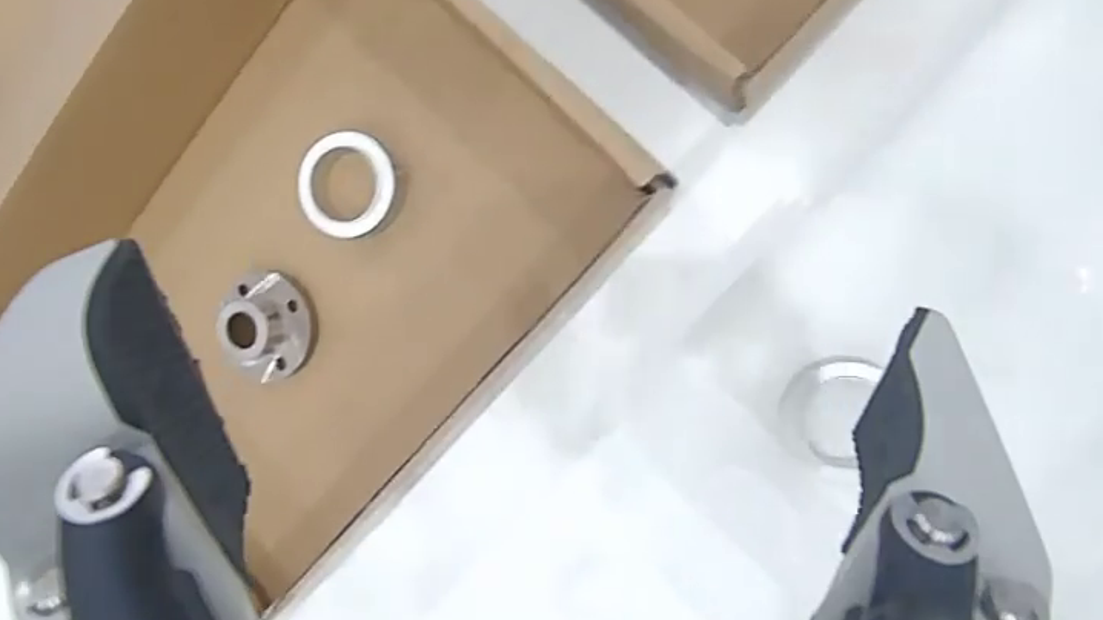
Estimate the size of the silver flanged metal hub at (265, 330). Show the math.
Actual span ≈ 5.0 cm
Endpoints: (239, 367), (298, 285)
Span in the image = √((298 − 239)² + (367 − 285)²) = 101 px
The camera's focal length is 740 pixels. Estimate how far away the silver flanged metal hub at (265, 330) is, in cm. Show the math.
Depth = focal length × actual span / span in the image = 740 × 5.0 / 101 = 36.6 cm
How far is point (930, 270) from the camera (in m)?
0.288
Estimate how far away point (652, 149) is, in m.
0.317
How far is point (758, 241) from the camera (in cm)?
30.6
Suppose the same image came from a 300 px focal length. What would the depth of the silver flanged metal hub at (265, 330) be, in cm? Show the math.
Depth = focal length × actual span / span in the image = 300 × 5.0 / 101 = 14.9 cm
